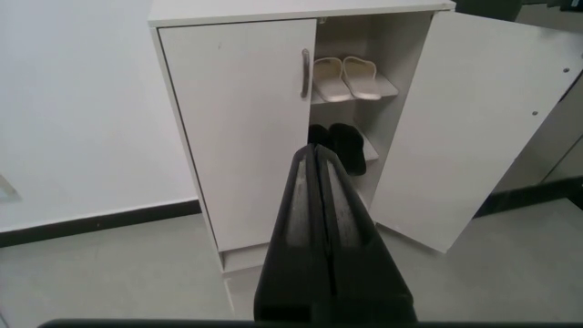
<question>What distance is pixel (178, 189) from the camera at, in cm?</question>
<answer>Roughly 96.5 cm</answer>
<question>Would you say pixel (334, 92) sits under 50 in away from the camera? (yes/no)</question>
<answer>Yes</answer>
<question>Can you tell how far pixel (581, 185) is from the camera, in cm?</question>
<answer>Roughly 122.8 cm</answer>
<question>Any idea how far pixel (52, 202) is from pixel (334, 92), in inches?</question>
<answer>Roughly 34.4 in</answer>
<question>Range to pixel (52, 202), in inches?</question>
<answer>Roughly 34.5 in</answer>
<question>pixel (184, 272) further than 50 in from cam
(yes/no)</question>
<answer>No</answer>
